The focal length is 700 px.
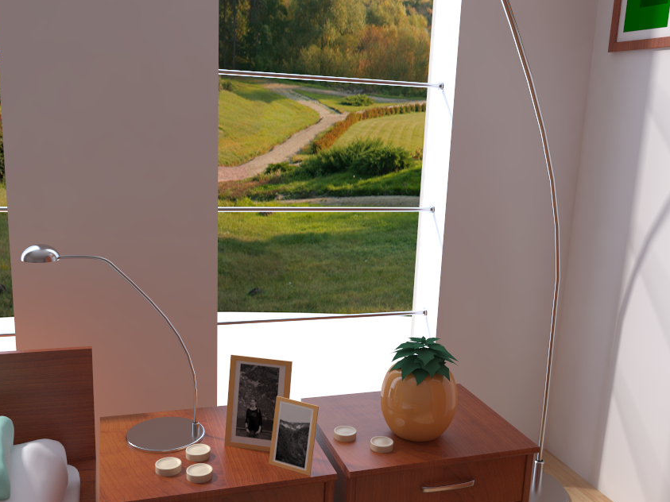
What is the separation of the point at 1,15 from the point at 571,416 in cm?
200

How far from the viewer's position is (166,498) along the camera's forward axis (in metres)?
1.27

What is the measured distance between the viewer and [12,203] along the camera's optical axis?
176 centimetres

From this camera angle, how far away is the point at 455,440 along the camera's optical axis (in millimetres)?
1532

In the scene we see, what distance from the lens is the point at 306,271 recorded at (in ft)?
13.3

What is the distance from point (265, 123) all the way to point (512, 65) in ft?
6.52

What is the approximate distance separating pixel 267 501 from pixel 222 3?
2988 mm

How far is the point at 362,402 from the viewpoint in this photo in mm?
1720

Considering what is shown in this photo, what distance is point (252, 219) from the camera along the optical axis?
156 inches

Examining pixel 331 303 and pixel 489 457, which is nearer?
pixel 489 457

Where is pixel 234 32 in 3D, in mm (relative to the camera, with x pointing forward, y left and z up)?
(3758, 524, 1149)

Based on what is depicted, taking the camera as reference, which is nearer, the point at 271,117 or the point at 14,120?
the point at 14,120

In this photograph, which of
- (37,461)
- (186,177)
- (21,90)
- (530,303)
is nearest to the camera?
(37,461)

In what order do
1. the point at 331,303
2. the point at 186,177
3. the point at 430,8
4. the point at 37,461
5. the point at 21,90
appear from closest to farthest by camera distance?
the point at 37,461
the point at 21,90
the point at 186,177
the point at 430,8
the point at 331,303

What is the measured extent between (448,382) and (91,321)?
97 centimetres

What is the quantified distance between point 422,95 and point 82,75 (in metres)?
2.41

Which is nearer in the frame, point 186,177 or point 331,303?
point 186,177

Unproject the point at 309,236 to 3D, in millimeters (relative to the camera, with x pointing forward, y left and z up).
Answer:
(4009, 143, 83)

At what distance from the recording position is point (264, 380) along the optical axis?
1.46 metres

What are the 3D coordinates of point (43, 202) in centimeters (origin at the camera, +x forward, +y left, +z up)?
(178, 72, 12)

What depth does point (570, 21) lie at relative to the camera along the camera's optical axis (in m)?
2.13

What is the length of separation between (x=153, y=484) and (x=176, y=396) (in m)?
0.68

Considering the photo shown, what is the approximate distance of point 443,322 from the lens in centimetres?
220
